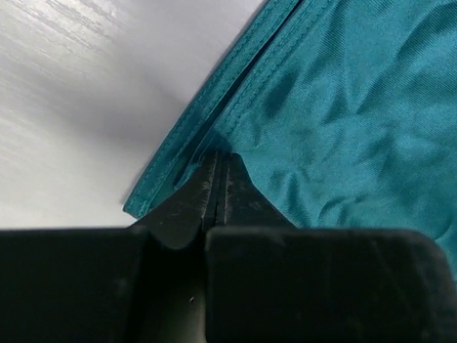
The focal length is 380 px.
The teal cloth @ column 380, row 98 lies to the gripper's right.
